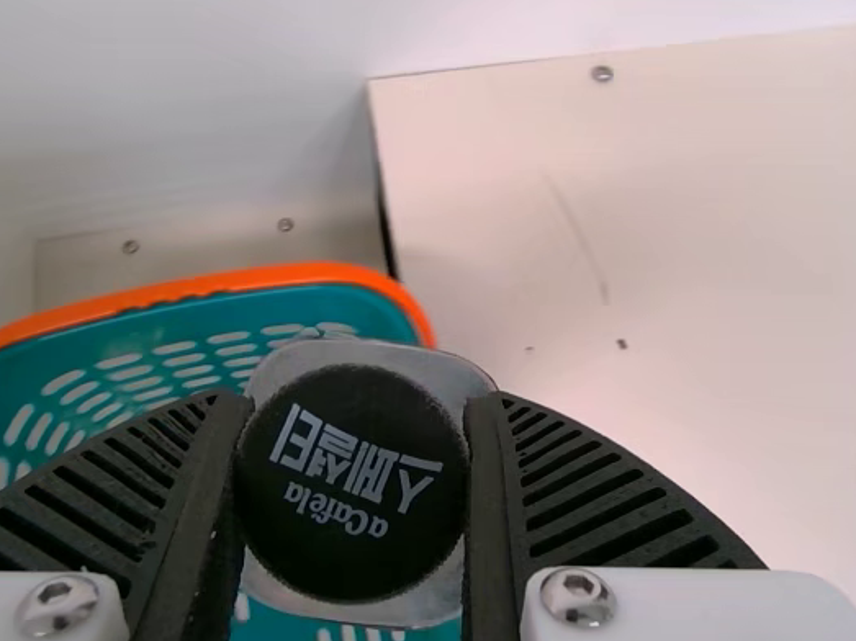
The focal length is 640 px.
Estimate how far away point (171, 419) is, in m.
0.111
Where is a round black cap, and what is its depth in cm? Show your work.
Location: (351, 460)
Edges: (351, 365), (351, 600)
Size in pixels = 600 - 365 = 235 px
Real size ≈ 3.8 cm
Depth = focal length · real size / size in pixels = 640 · 3.8 / 235 = 10.3 cm
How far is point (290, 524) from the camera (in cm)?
10.3
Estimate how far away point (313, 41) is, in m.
0.418
